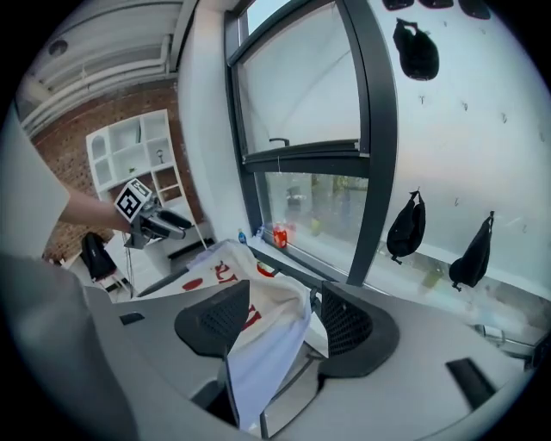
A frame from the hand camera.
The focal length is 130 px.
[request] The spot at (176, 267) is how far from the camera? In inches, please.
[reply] Estimated at 58 in.
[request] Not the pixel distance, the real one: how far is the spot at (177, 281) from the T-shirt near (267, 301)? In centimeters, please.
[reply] Around 29 cm, point to point.
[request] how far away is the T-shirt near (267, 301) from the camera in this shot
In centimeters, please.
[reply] 21 cm or so.
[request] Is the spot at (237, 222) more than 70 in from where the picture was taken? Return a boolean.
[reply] False
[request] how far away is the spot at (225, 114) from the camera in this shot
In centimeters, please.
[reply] Somewhere near 75 cm.
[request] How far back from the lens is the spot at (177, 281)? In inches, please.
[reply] Depth: 12 in.
